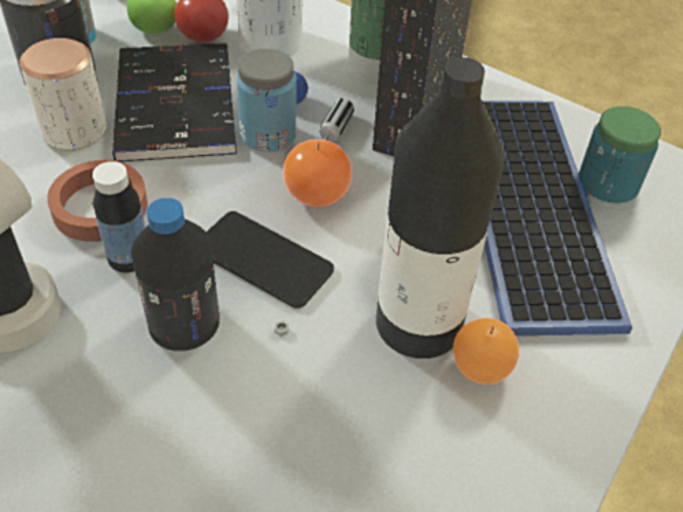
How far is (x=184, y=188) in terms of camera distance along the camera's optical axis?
92.0cm

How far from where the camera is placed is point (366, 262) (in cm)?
85.9

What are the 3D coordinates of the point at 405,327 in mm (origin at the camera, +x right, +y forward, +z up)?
(60, 752, -66)

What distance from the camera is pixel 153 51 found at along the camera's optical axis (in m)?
1.058

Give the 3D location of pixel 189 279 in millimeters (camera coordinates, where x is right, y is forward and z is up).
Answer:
(-131, 707, -20)

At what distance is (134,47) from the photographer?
1.063m

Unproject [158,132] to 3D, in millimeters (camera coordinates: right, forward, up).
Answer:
(-216, 956, 147)

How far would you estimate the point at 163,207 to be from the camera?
0.684 meters

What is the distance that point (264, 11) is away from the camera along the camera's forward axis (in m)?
1.024

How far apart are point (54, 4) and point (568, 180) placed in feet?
2.056

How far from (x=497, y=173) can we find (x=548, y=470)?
27.6 cm

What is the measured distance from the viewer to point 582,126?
3.340ft

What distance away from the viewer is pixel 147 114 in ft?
3.202

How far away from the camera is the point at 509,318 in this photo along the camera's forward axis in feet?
2.626
